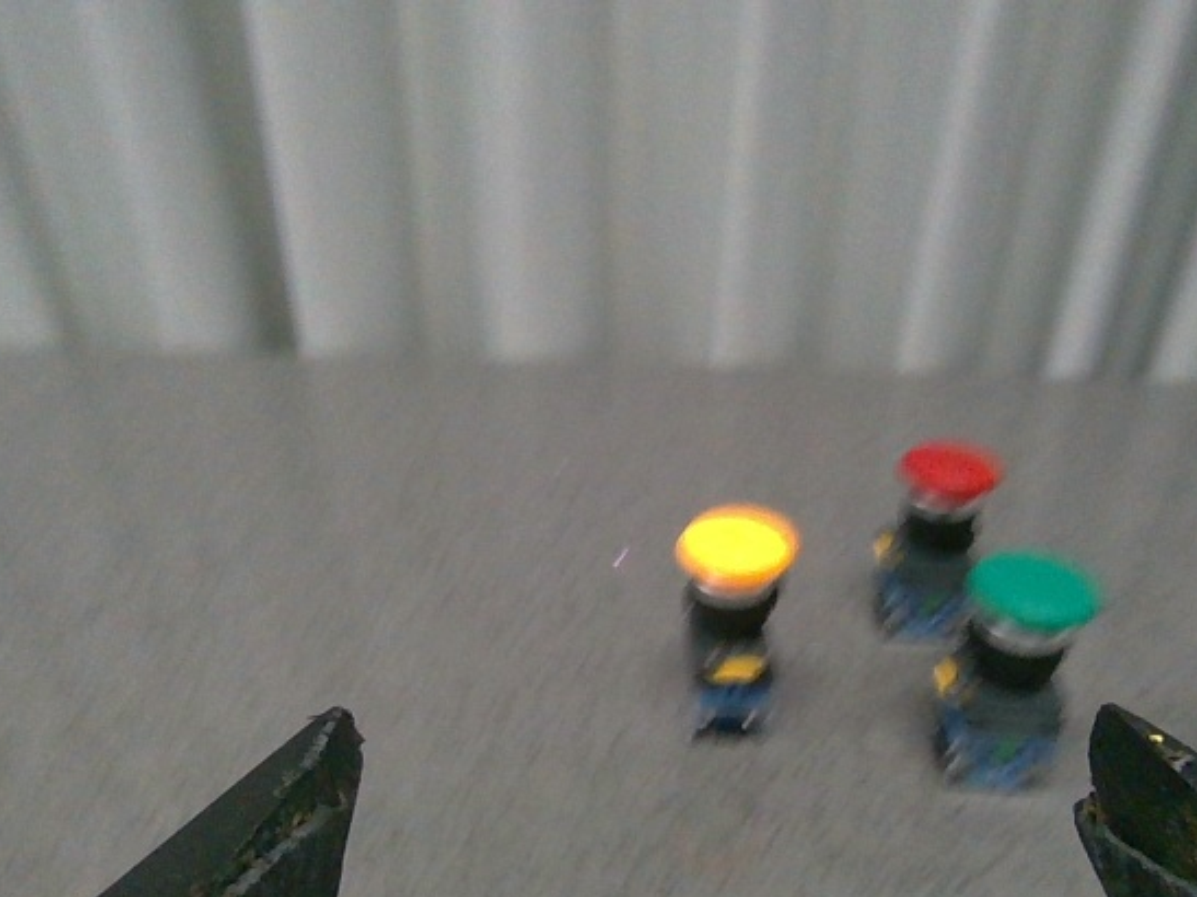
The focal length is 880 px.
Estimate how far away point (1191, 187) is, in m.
0.632
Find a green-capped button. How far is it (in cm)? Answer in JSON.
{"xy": [1040, 591], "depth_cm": 26.5}
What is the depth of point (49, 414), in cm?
57.5
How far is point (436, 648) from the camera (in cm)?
36.1
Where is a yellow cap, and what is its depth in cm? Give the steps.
Position in the image: (734, 548)
Opposite edges: (677, 544), (795, 552)
Size in pixels = √((795 − 677)² + (552 − 544)²) = 118 px
Real size ≈ 3.9 cm
Distance = focal length × real size ÷ size in pixels = 880 × 3.9 ÷ 118 = 29.1 cm
